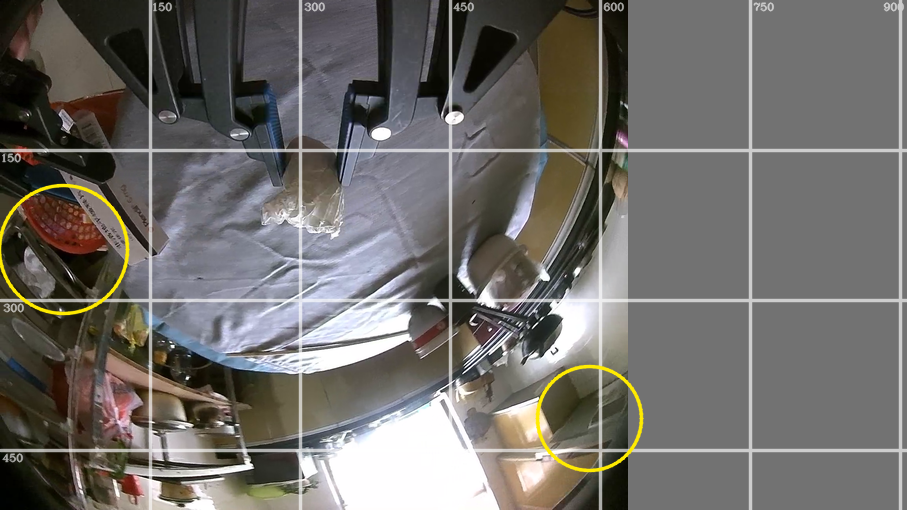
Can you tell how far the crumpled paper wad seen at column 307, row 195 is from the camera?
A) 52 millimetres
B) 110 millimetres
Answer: B
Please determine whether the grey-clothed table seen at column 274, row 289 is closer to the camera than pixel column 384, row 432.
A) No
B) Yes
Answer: B
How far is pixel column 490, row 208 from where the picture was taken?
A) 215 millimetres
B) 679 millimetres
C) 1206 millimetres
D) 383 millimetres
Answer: D
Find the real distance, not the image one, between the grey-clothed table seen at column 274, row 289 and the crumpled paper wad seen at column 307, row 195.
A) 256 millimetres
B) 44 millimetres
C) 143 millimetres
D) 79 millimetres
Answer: A
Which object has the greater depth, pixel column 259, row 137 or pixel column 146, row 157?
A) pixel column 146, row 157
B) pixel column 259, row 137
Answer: A
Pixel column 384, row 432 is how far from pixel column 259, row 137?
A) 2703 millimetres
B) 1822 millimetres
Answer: B
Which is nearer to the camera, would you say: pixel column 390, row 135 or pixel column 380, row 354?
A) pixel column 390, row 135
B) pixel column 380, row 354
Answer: A
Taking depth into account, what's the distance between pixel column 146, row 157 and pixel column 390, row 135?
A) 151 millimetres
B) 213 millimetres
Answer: B
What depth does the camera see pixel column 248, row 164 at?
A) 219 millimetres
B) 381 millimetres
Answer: A
